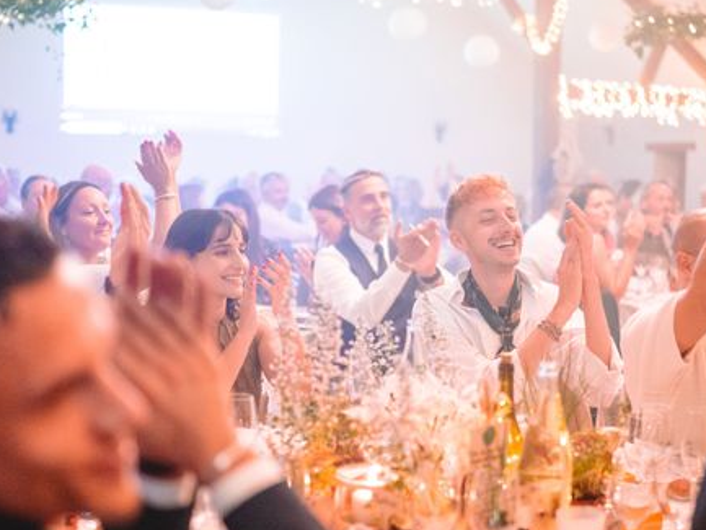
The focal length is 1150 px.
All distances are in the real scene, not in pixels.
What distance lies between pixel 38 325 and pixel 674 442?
1.58m

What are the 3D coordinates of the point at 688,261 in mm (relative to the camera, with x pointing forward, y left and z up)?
(3057, -890, 8)

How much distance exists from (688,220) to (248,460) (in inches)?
87.7

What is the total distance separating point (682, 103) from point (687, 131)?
174cm

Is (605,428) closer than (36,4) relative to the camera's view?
Yes

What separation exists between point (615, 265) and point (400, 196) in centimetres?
607

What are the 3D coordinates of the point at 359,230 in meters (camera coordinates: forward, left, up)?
(5.13, -0.03, 0.15)

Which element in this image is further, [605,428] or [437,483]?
[605,428]

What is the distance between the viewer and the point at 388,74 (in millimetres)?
13611

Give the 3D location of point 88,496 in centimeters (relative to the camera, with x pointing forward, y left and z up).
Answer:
(89, 21, -18)

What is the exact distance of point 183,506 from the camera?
3.53ft

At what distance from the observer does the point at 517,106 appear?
14109mm

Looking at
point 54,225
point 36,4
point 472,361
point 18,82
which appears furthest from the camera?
point 18,82

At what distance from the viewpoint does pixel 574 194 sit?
659 centimetres

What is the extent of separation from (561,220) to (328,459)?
14.3 ft

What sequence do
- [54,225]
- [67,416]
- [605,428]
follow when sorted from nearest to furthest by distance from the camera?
[67,416], [605,428], [54,225]

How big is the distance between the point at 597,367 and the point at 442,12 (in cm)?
1117

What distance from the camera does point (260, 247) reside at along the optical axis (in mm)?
6434

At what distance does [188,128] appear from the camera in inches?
488

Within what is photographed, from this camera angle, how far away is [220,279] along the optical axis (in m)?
3.42

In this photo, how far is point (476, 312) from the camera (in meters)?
3.55

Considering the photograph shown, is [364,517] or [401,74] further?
[401,74]

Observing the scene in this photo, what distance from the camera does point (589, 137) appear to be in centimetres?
1309
